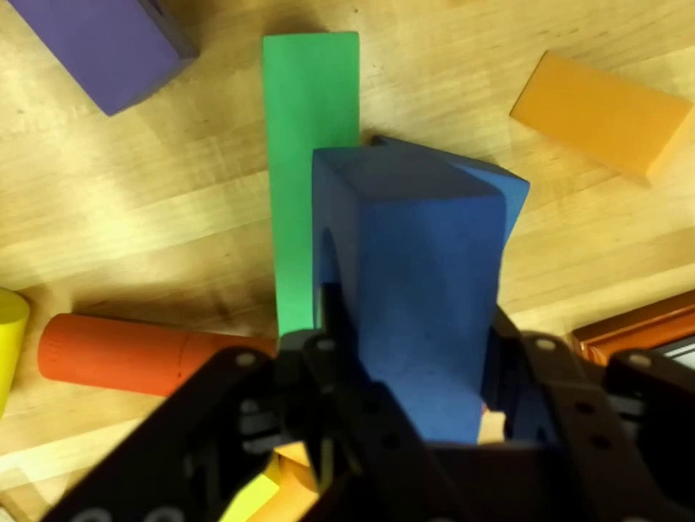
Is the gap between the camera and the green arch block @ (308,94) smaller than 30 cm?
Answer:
Yep.
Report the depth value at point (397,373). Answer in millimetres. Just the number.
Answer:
141
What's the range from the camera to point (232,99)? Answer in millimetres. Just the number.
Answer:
269
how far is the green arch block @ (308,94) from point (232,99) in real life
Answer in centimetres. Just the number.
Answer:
8
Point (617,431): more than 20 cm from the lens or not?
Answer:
Nope.
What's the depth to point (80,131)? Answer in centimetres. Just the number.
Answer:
26
